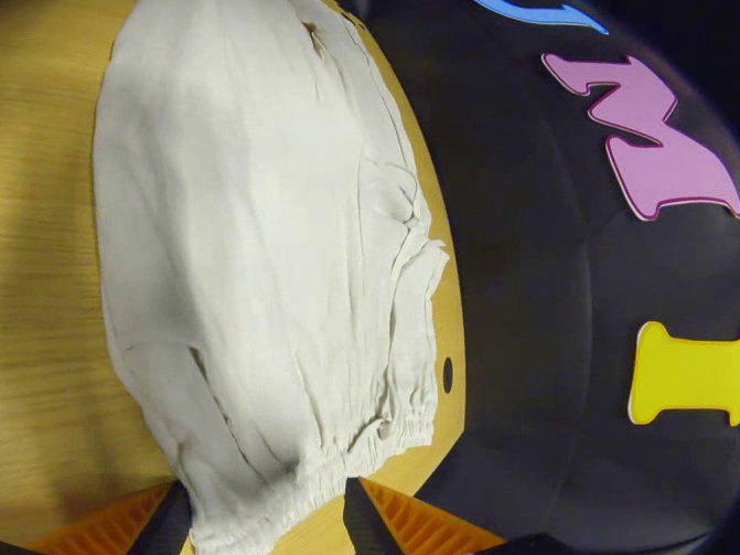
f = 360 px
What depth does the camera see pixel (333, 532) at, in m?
0.193
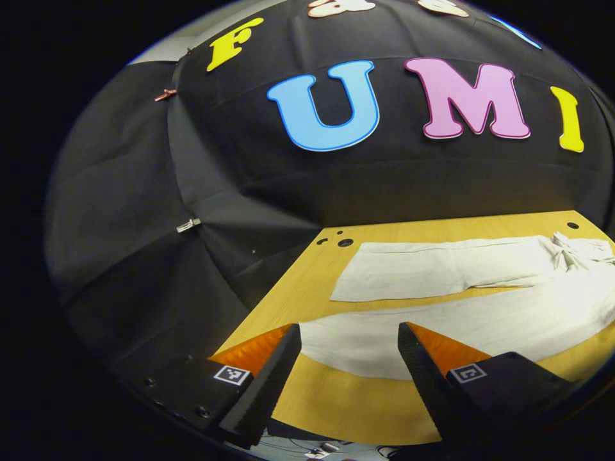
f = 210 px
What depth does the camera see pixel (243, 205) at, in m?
0.831
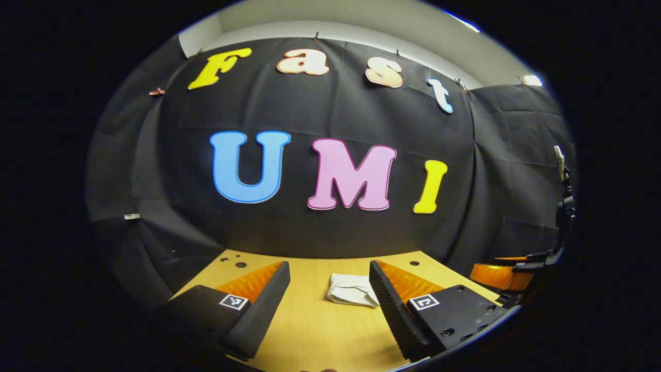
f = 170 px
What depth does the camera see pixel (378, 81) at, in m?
0.612
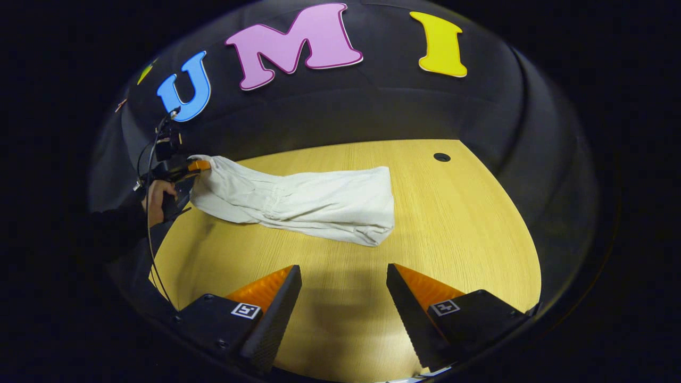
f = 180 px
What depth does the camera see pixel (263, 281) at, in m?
0.106
